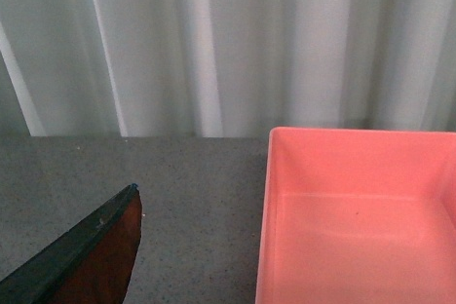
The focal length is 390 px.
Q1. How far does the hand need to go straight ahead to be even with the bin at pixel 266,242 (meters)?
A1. 0.172

